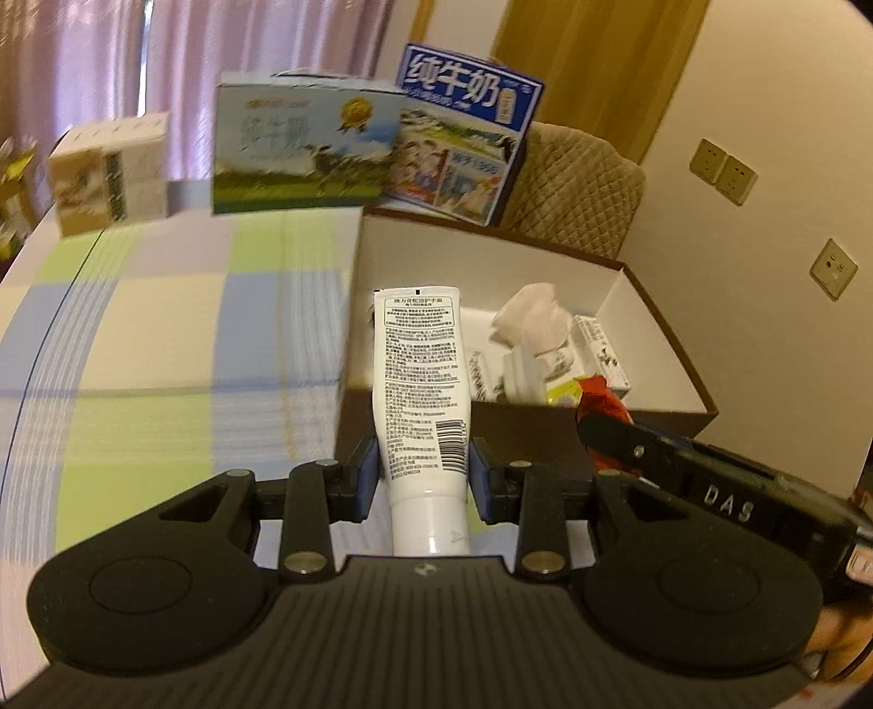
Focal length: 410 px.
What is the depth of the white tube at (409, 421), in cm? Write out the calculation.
Actual size: about 3.7 cm
Edge pixels: (374, 422), (469, 420)
Apparent size = sqrt((469 - 374)^2 + (422 - 420)^2) = 95 px
Distance from the camera = focal length * actual size / apparent size = 410 * 3.7 / 95 = 16.0 cm
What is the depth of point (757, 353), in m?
0.643
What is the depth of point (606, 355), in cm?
47.4
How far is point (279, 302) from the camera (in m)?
0.434
